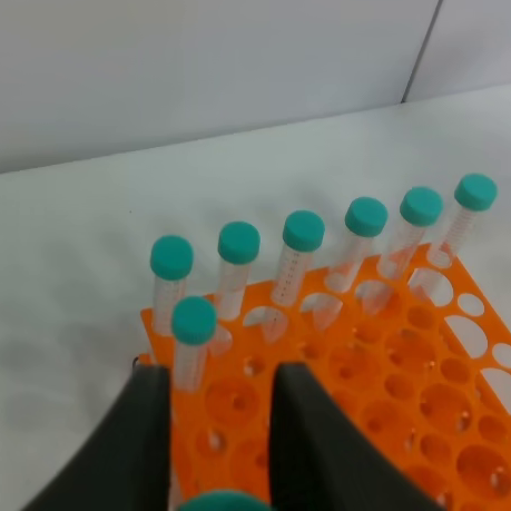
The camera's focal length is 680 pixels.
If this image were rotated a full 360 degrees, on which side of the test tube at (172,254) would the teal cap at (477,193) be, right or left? Right.
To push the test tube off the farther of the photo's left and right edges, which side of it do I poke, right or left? Left.
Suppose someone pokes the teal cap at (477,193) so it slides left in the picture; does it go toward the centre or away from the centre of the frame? Toward the centre.
